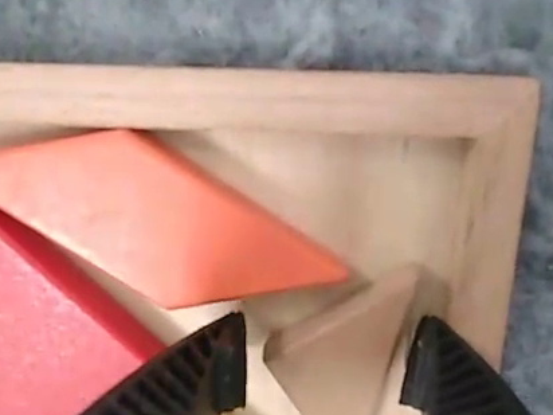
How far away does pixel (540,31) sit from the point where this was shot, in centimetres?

10.7 cm from the camera.

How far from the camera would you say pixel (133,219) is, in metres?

About 0.113 m from the camera.

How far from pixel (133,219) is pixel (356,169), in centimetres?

I'd say 4.3 cm.

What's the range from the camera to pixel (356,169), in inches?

It's about 4.5 in away.

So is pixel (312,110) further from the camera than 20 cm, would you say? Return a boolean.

false

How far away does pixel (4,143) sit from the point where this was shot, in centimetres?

11.8 cm from the camera.

